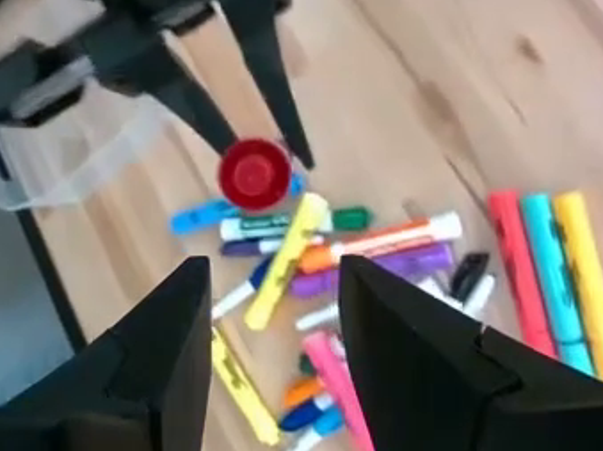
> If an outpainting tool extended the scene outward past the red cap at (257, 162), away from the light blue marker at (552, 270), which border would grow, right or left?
left
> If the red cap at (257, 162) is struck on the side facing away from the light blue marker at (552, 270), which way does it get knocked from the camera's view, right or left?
right
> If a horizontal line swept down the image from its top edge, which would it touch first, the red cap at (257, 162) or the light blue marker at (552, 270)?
the red cap
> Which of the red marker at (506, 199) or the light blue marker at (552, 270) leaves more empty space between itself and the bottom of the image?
the red marker
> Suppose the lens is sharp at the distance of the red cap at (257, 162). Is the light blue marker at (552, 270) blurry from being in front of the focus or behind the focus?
behind the focus
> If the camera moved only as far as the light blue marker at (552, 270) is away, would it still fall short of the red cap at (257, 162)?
no
